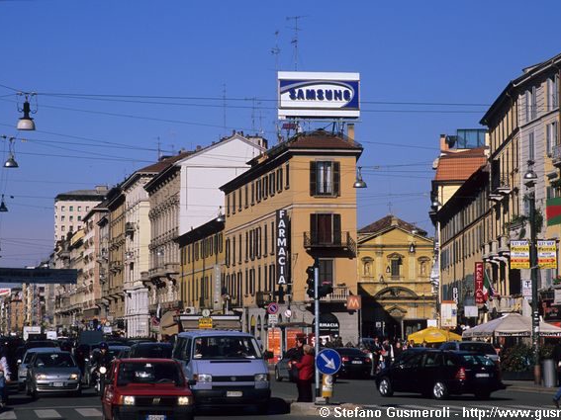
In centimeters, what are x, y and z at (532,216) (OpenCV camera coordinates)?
(905, 25, 4267)

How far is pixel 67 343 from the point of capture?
78187mm

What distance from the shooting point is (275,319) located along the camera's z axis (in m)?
58.7

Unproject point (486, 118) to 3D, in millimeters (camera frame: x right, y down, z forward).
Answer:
(13193, -5899, 76249)

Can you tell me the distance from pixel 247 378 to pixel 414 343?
34.0m

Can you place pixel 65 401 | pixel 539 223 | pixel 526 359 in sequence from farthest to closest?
1. pixel 539 223
2. pixel 526 359
3. pixel 65 401

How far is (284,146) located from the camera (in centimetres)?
7838

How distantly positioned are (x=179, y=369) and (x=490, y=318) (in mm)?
50089

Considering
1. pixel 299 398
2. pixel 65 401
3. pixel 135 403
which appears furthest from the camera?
pixel 65 401

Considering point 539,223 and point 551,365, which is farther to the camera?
point 539,223

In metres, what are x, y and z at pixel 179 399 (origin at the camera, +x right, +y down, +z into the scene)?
(-1.84, 3.47, 21.69)

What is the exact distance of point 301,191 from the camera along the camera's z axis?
7769 cm

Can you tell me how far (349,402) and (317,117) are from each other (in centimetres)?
4882

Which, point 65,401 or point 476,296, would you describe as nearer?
point 65,401

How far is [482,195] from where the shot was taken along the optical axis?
251ft

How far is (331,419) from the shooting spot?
24615 millimetres

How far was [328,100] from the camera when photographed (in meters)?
78.0

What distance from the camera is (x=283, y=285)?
76564mm

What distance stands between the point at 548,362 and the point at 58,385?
53.5ft

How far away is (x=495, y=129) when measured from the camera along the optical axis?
244ft

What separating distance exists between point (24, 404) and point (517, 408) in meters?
13.8

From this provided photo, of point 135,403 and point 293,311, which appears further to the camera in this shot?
point 293,311

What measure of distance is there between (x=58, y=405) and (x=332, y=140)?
49069 mm
